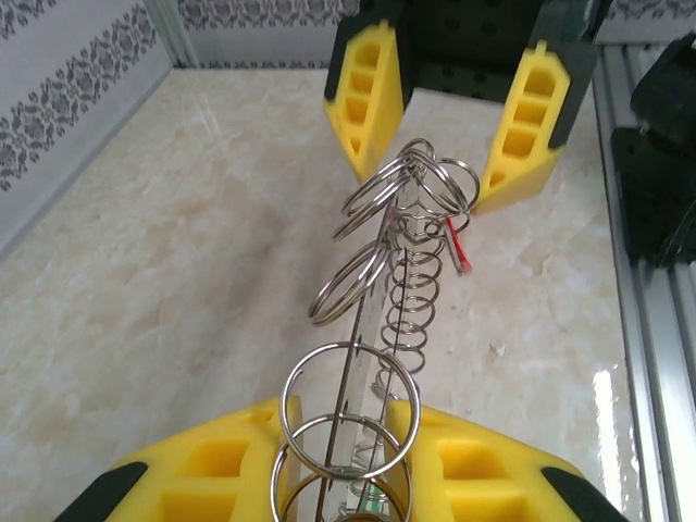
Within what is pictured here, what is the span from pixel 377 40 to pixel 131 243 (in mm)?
451

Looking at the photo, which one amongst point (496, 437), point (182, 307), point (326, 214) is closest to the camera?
point (496, 437)

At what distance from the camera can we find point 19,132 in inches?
22.90

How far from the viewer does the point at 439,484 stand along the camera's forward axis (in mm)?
61

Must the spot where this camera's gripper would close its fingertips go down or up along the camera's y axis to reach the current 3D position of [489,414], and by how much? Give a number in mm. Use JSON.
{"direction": "down", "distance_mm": 88}

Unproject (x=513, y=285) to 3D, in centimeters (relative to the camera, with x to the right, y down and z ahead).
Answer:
(16.9, 2.0, 41.6)

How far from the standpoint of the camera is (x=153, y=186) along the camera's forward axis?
592 millimetres

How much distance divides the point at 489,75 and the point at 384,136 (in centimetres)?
5.9

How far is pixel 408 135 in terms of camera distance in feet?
1.895

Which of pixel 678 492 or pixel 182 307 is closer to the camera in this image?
pixel 678 492

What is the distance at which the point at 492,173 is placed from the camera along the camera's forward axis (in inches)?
6.58

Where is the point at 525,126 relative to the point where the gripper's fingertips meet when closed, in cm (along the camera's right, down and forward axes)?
(7.0, -8.7, 6.9)

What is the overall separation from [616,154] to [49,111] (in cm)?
76.4

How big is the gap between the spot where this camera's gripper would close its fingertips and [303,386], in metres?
0.302

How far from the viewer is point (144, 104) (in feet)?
2.408

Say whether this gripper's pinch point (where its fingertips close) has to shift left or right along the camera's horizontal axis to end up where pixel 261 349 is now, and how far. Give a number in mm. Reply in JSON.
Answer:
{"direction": "left", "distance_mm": 77}

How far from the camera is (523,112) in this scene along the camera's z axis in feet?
0.540

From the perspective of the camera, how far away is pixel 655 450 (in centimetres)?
31.5

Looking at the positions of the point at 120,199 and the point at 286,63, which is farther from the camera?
the point at 286,63

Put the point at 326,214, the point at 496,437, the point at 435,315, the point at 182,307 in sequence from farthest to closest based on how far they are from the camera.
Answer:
the point at 326,214, the point at 182,307, the point at 435,315, the point at 496,437

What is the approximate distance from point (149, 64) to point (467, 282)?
0.719 metres

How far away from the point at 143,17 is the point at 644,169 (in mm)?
818

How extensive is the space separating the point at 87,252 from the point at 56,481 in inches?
10.66

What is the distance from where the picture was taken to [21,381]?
43.0 cm

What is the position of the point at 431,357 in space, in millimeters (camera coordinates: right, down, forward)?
(81, 83, 384)

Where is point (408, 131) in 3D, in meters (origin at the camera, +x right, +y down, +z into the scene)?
(0.092, -0.183, 0.584)

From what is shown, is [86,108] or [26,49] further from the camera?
[86,108]
